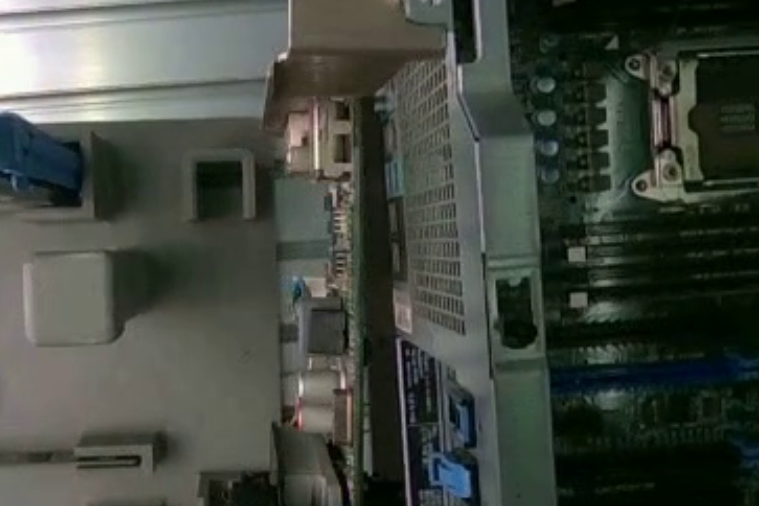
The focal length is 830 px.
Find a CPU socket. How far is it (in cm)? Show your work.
Pixel: (739, 107)
Edge pixels: (730, 39), (740, 195)
Apparent span = √((740 − 730)² + (195 − 39)²) = 156 px
Actual span ≈ 7.2 cm
Distance from the camera = focal length × actual span / apparent span = 830 × 7.2 / 156 = 38.3 cm
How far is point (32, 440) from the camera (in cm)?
39.3
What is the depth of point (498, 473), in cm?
23.4
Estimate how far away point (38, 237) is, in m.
0.390
